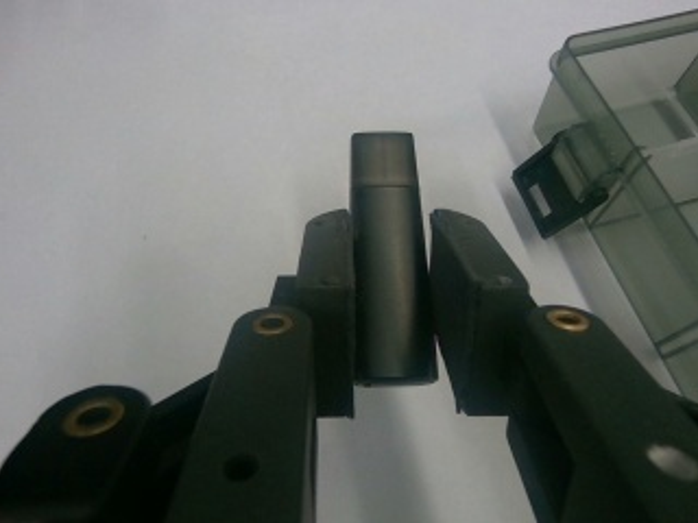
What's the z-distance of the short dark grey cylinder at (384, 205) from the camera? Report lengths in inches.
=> Estimated at 4.7 inches.
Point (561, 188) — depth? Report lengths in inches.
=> Close to 6.1 inches.
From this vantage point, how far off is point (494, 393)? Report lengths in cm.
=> I'd estimate 8.4 centimetres.
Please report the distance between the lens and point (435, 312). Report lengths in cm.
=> Its depth is about 10.1 centimetres.
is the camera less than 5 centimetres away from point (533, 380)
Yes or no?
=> No.
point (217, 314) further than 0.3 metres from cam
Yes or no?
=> No.
